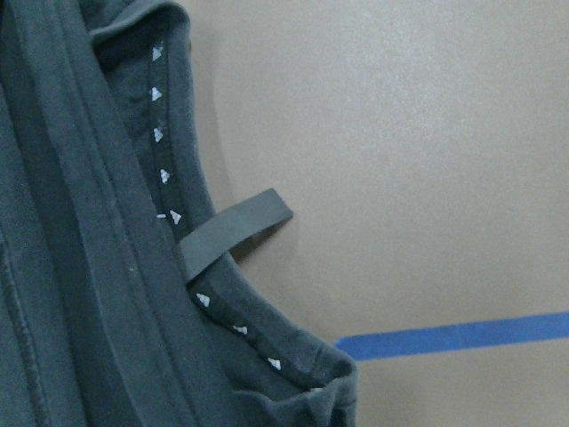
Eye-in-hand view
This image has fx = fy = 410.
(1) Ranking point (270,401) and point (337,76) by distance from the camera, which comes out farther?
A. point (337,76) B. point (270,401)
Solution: A.
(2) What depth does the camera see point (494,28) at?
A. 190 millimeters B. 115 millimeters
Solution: A.
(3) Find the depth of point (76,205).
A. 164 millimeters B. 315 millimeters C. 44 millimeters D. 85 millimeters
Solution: A.
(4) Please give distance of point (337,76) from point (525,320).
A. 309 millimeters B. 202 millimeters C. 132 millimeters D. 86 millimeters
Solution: C.
